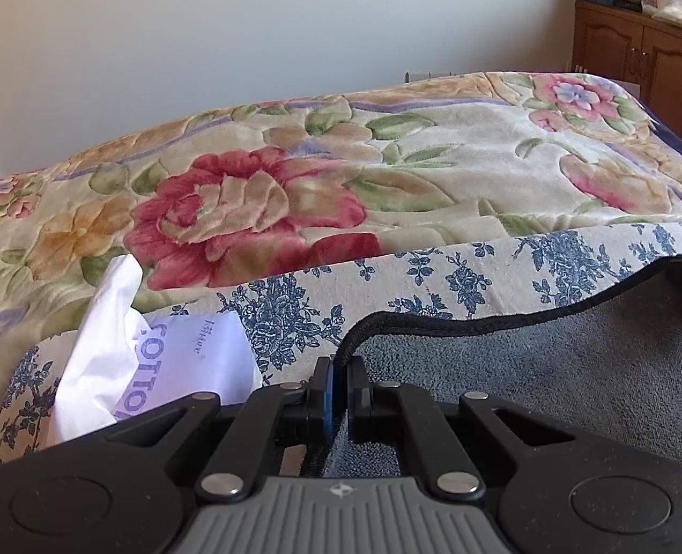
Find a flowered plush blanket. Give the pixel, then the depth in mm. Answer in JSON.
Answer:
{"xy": [393, 160], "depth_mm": 459}

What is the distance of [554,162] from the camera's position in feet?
1.40

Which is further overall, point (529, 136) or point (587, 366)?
point (529, 136)

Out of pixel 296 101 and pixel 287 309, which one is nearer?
pixel 287 309

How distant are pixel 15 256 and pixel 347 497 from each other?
1.689ft

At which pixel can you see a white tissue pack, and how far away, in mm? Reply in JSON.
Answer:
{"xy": [168, 364], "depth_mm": 158}

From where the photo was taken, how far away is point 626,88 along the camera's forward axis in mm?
1019

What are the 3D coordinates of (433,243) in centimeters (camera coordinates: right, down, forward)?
(7.2, -2.6, 30.5)

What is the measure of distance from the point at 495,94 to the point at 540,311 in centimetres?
49.2

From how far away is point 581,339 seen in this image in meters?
0.21

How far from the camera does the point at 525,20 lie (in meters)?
1.16

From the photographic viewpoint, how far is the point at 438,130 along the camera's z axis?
508 millimetres

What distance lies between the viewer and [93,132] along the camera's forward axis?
1173 millimetres

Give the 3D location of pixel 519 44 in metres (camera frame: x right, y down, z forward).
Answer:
(0.679, -0.883, 1.219)

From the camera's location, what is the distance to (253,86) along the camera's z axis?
1.21 m

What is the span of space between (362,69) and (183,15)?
63.6 centimetres

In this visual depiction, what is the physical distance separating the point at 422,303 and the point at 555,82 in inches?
24.91

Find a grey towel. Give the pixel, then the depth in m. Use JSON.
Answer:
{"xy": [580, 375], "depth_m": 0.189}

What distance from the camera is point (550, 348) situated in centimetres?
20.7

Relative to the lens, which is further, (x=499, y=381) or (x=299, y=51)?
(x=299, y=51)

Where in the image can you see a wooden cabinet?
(672, 64)
